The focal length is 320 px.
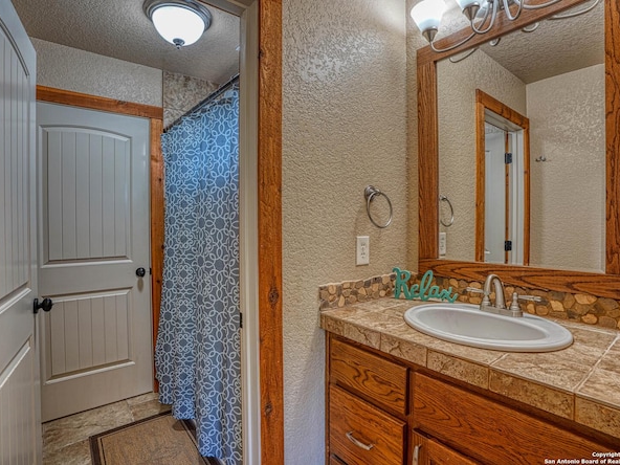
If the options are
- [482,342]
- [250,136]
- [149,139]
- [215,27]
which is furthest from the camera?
[149,139]

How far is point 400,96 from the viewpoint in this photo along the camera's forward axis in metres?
1.52

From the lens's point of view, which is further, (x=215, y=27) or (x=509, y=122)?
(x=215, y=27)

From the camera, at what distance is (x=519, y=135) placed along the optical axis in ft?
4.14

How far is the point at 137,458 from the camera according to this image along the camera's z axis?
1.67m

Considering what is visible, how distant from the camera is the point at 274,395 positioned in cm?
109

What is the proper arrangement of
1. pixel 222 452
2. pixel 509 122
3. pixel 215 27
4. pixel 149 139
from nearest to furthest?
pixel 509 122, pixel 222 452, pixel 215 27, pixel 149 139

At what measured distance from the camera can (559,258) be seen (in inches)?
45.2

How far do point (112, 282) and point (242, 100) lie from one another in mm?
1736

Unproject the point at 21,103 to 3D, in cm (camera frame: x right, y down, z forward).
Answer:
(-102, -46, 111)

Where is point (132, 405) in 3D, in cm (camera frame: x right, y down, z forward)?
(-121, 118, 216)

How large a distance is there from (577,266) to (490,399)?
2.07 feet

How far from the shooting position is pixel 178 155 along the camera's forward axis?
76.8 inches

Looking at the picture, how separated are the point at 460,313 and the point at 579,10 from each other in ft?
3.62

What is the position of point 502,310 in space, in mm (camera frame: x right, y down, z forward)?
(676, 275, 1150)

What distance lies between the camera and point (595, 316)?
1.05m

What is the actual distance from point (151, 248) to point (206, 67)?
1.38 metres

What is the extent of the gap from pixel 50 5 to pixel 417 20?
1829 mm

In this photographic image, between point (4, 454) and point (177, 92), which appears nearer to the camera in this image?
point (4, 454)

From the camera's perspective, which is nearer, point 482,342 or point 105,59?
point 482,342

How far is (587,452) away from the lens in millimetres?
644

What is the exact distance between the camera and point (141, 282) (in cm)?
229

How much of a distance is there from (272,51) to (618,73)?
108cm
